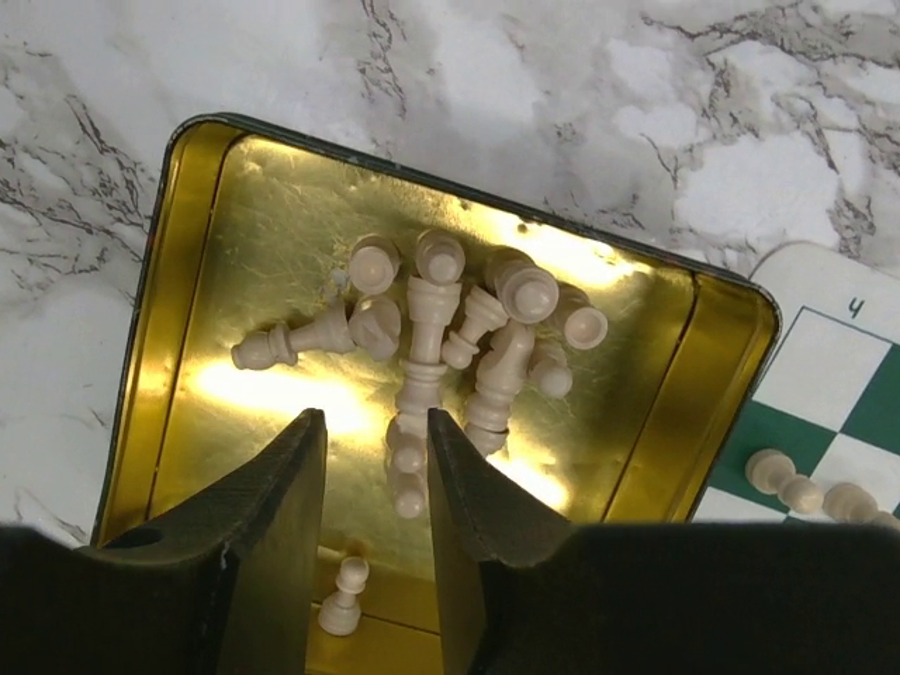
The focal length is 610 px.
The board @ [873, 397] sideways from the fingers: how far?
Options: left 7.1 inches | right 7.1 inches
right 7.1 inches
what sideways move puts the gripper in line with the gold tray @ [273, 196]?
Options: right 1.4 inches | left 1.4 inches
left 1.4 inches
